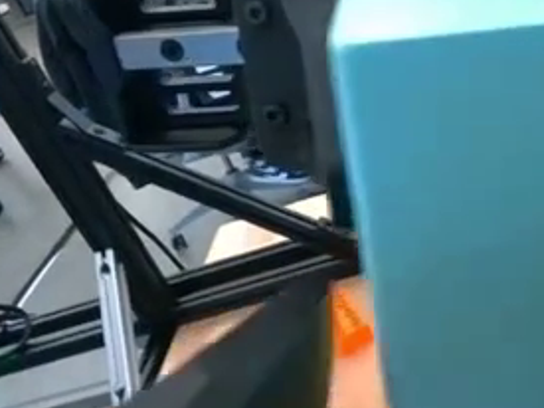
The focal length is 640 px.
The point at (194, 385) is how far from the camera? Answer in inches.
3 in

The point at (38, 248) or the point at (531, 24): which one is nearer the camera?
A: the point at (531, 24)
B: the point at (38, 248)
A

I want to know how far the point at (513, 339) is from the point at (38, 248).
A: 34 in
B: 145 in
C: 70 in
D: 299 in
B

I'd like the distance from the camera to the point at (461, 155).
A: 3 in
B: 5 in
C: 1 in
A

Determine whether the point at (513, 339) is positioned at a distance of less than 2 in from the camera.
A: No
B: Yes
A

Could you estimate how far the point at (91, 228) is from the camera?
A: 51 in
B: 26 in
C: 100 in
B

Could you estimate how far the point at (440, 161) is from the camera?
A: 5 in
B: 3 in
B

